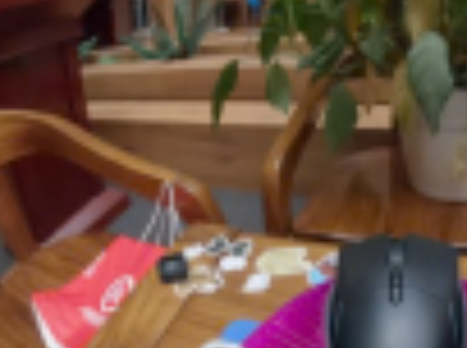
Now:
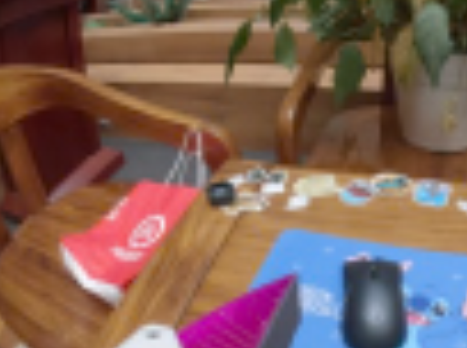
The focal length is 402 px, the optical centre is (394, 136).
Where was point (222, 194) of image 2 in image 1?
[173, 269]
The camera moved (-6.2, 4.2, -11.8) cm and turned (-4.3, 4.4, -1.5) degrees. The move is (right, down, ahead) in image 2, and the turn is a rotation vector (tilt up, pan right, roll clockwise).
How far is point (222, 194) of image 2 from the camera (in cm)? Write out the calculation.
Match in image 1: (173, 269)
Lens distortion: too large to triangulate
Depth by eye ≈ 51.0 cm
